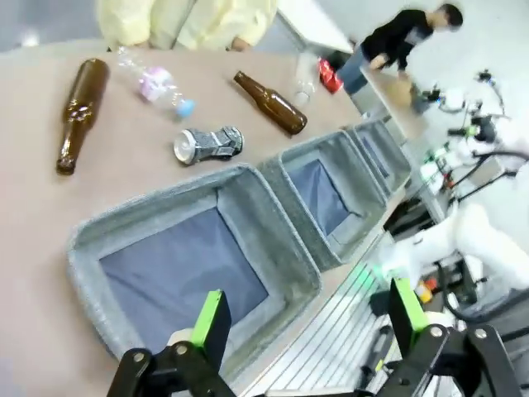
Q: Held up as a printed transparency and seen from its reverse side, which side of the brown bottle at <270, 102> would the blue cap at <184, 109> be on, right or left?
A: right
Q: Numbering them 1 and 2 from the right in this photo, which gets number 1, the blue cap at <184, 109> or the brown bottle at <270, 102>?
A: the brown bottle
